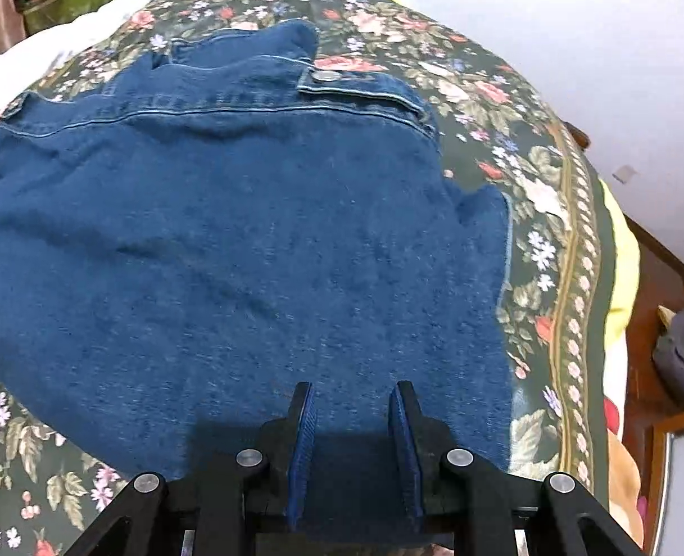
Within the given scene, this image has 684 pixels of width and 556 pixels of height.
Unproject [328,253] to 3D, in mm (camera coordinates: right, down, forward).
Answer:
(-6, -10, 147)

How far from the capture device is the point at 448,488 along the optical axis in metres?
0.066

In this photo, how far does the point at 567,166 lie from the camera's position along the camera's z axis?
0.290 metres

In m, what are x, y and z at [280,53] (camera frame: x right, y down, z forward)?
(-0.042, -0.151, 0.194)

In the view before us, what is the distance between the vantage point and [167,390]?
117mm

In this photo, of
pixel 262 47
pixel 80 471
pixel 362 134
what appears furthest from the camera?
pixel 262 47

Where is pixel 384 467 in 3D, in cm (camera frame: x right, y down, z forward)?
(1.5, 6.7, 10.8)

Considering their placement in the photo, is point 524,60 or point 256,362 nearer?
point 256,362

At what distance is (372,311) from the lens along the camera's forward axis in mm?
137

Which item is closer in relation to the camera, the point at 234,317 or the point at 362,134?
the point at 234,317

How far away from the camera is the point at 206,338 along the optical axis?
129mm

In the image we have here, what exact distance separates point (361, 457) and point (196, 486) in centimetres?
6.3

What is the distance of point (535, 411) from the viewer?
0.488 feet

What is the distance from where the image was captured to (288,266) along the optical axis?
0.476 feet

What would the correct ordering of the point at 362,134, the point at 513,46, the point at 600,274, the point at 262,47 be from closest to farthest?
the point at 362,134 < the point at 262,47 < the point at 600,274 < the point at 513,46

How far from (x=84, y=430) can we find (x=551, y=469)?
0.727 feet

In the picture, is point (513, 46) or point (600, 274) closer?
point (600, 274)

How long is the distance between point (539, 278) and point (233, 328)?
200 mm

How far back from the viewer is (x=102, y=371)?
4.57 inches

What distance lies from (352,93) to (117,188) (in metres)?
0.141

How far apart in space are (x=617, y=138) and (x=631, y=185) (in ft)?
0.918

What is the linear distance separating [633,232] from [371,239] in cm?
188.6

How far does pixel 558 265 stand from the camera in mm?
222
